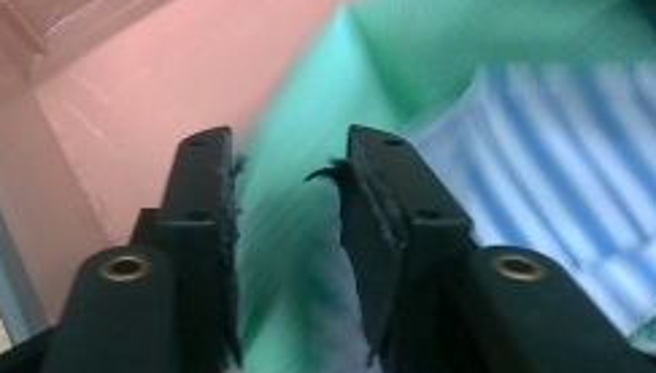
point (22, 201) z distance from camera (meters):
0.15
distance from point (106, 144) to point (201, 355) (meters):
0.16
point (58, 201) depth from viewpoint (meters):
0.18
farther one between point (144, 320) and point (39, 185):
point (39, 185)
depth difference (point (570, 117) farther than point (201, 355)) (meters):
0.07
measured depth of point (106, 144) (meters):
0.22
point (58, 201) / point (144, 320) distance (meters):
0.13
